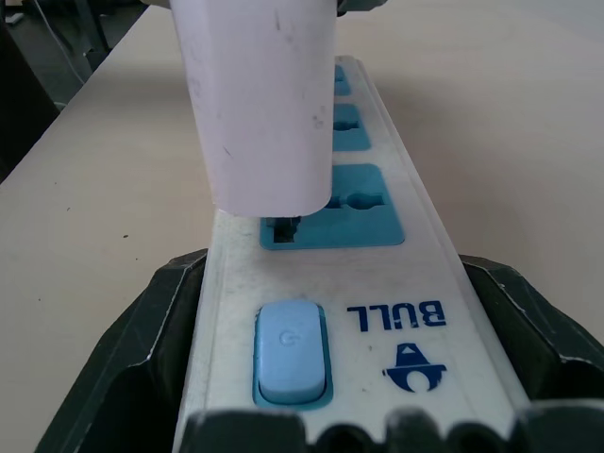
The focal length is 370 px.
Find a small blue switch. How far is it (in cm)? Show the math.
Position in the image: (290, 363)
Edge pixels: (290, 300), (290, 404)
Apparent span = 404 − 300 = 104 px
Real span ≈ 1.8 cm
Distance from the camera = focal length × real span ÷ apparent span = 370 × 1.8 ÷ 104 = 6.4 cm
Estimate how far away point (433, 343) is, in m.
0.066
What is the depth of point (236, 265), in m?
0.078
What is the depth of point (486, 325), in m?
0.069
